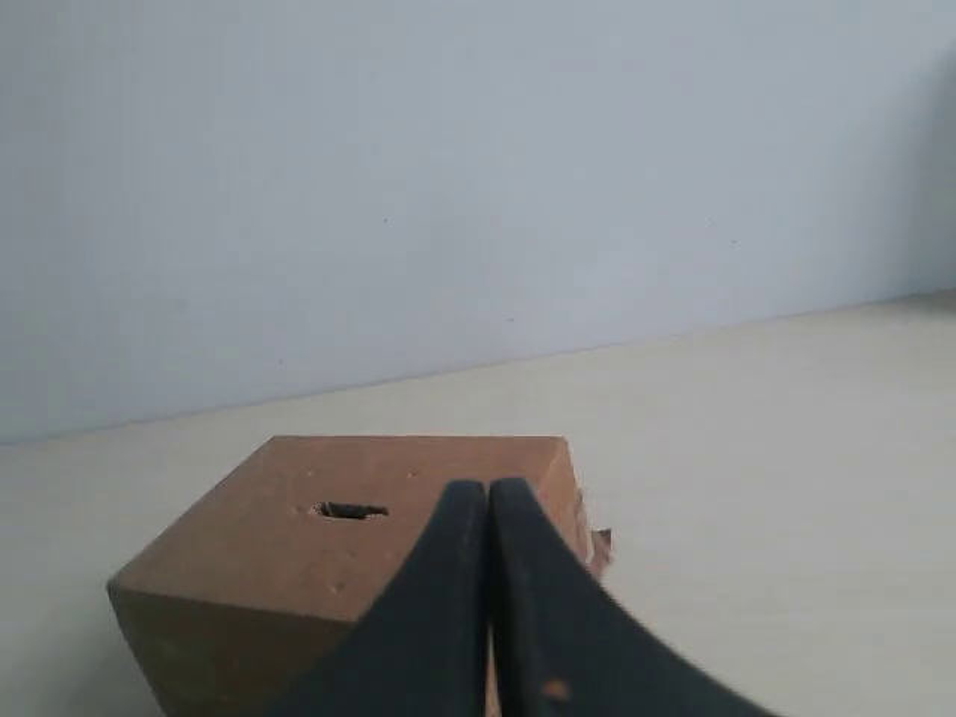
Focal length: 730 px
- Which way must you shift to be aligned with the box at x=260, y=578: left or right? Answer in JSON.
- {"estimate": "left"}
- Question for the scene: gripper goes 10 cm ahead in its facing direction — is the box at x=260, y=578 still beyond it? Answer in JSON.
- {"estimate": true}
